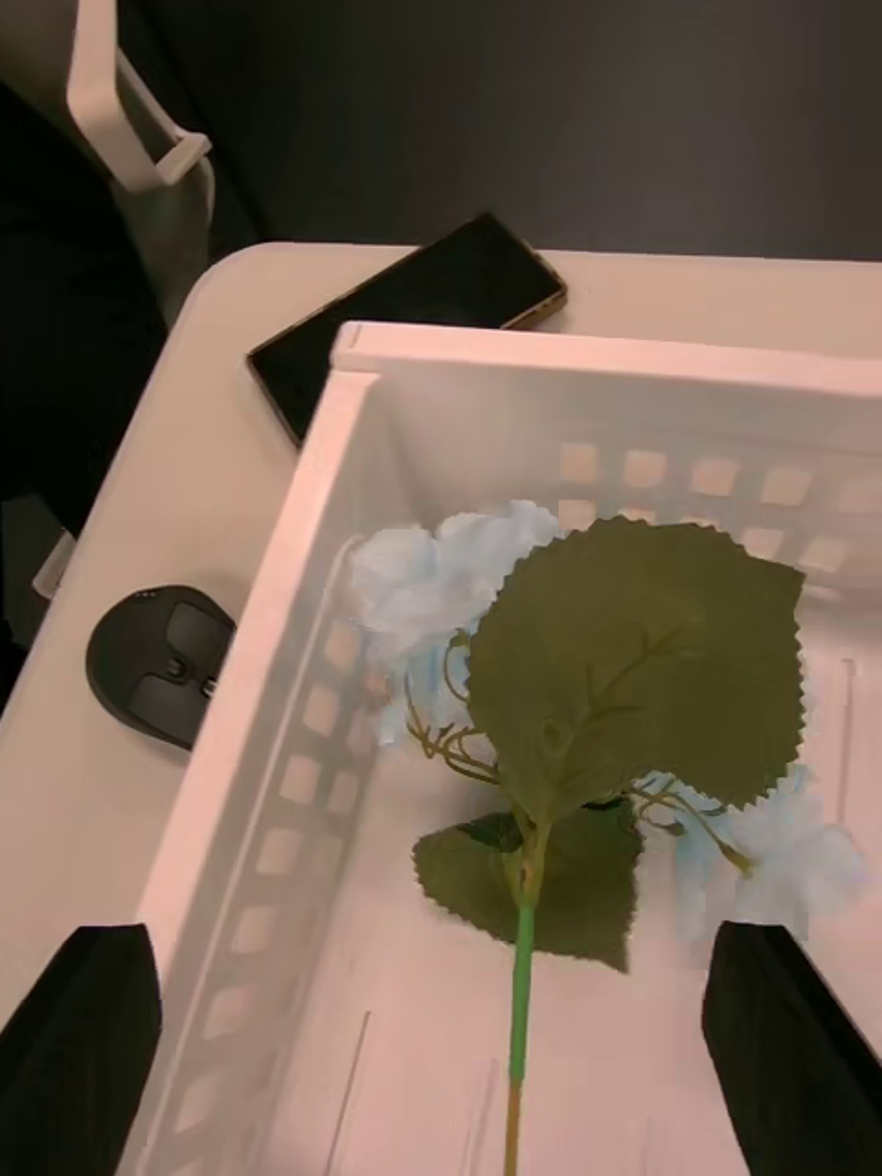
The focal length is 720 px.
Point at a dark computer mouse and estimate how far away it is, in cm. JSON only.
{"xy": [162, 660], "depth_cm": 32.5}
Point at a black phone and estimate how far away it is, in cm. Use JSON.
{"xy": [427, 285], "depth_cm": 39.1}
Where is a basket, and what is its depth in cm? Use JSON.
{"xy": [278, 737], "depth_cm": 23.7}
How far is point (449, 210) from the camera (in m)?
1.442
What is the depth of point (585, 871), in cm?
26.8
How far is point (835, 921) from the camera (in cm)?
26.0
